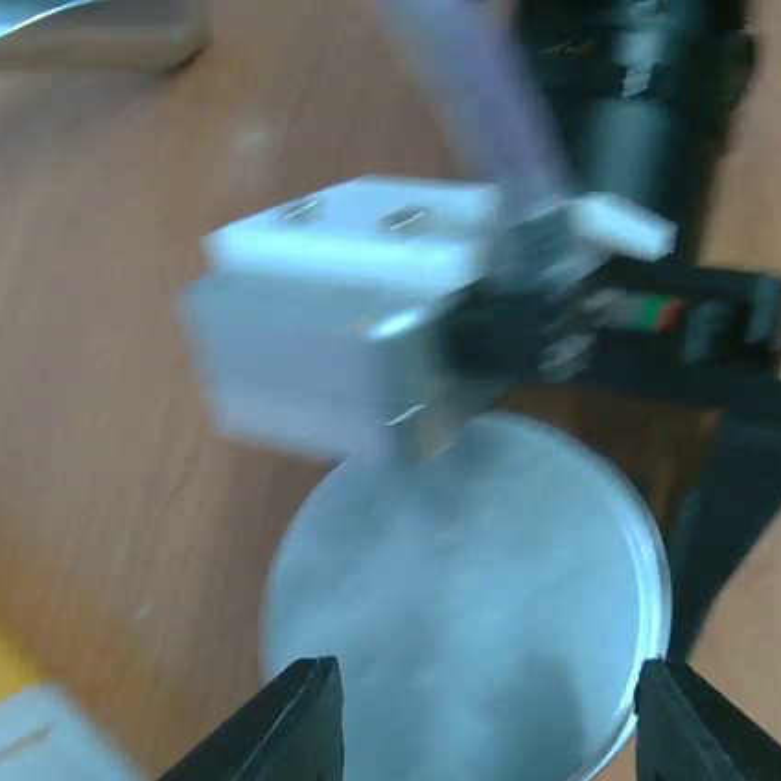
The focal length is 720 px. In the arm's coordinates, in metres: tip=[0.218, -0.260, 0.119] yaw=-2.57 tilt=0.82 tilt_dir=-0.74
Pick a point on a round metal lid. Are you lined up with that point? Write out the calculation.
Round metal lid: pixel (483, 588)
Going straight down, the gripper lands at: (550, 707)
Error right in the image ~ -0.013 m
Error up in the image ~ 0.023 m
Image right, in the arm's axes = (cos(yaw), sin(yaw)) = (cos(-2.57), sin(-2.57)) = (-0.841, -0.541)
Image up, in the arm's axes = (-sin(yaw), cos(yaw)) = (0.541, -0.841)
Move = error right * image right + error up * image up = -0.013 * (-0.841, -0.541) + 0.023 * (0.541, -0.841) = (0.023, -0.012) m
Target = tip + move = (0.218, -0.260) + (0.023, -0.012) = (0.241, -0.272) m
Length of the move = sqrt(0.023**2 + (-0.012)**2) = 0.026 m
Lined up (within 0.02 m)? 0.026 >= 0.02, so no
